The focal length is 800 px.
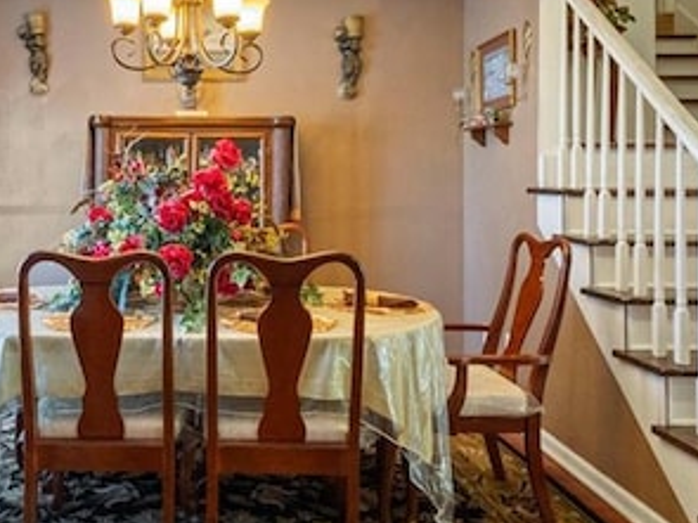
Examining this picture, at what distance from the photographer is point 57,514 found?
2.81 metres

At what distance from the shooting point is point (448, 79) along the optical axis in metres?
4.85

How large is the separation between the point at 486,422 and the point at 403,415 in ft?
1.64

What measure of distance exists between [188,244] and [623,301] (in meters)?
1.60

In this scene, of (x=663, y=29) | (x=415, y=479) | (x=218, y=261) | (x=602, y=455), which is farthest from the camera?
(x=663, y=29)

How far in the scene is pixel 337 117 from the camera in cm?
475

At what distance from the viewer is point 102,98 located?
4.52 m

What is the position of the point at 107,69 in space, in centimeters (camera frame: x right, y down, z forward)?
(-142, -113, 451)

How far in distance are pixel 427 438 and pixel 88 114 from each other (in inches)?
118

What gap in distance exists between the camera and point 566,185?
3.67 metres

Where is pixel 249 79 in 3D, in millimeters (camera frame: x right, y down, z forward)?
(-589, -1080, 4638)

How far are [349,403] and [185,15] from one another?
4.85ft

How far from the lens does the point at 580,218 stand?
356 cm

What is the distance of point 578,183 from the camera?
3.62 m

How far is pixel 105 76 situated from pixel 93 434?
2837 mm

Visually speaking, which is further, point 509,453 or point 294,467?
point 509,453

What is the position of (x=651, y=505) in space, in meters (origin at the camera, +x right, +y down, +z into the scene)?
(1.00, 0.81, 2.99)

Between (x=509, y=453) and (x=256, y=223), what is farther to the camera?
(x=509, y=453)

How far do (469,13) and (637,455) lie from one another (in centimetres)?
271

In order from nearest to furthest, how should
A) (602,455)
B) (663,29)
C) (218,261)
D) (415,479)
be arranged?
(218,261) < (415,479) < (602,455) < (663,29)

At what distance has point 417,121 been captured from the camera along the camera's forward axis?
485cm

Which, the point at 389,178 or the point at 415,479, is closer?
the point at 415,479

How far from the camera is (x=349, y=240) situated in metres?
4.84
